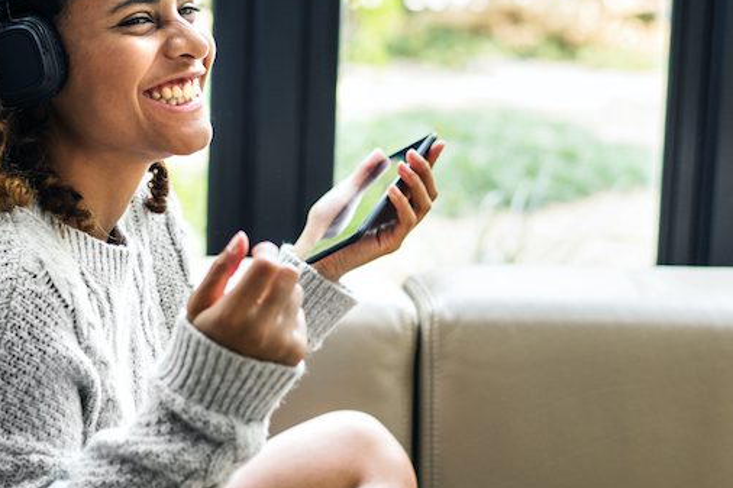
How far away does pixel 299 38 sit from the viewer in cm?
223

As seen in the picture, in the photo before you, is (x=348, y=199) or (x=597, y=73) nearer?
(x=348, y=199)

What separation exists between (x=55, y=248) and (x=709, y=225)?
4.38 feet

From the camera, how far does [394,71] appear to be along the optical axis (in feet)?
7.54

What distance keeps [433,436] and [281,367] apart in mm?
770

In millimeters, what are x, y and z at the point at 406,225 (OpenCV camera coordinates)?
(40, -19, 1538)

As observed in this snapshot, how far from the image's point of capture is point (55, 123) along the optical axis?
141 cm

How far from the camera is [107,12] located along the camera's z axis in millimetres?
1366

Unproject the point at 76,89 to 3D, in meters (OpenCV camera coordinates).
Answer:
(-0.26, -0.14, 1.37)

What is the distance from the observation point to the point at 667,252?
243cm

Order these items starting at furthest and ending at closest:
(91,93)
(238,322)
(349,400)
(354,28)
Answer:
1. (354,28)
2. (349,400)
3. (91,93)
4. (238,322)

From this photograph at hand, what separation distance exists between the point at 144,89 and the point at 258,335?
1.14 feet

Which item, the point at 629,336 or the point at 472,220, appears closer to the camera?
the point at 629,336

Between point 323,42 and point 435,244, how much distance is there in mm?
357

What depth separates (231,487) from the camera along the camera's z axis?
1646 mm

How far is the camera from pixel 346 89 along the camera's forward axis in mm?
2292

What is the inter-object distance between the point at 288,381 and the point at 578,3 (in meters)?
1.32

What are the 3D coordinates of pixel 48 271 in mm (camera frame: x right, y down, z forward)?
(-262, 23, 1249)

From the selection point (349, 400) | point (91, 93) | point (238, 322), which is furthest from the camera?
point (349, 400)

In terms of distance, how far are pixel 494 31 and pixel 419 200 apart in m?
0.83

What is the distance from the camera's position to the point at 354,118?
7.56ft

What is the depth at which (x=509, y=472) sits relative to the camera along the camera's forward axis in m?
1.89

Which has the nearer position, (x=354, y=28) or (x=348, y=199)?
(x=348, y=199)
